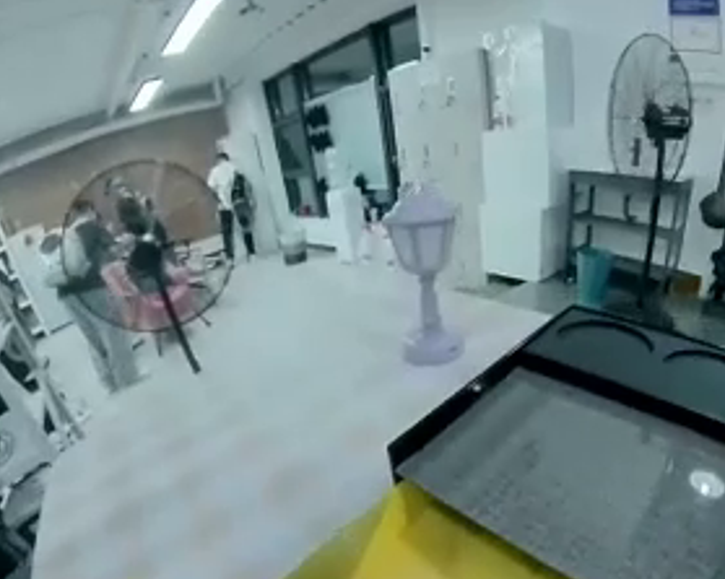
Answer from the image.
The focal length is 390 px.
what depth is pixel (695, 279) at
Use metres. Roughly 2.285 metres.
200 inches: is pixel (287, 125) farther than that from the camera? Yes.
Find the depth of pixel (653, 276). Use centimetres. Roughly 226.4 centimetres.
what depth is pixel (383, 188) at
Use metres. Roughly 5.042 metres.
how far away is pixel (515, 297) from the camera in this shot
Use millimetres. Roughly 2560 millimetres.
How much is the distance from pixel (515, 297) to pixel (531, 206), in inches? Roughly 25.2 inches.
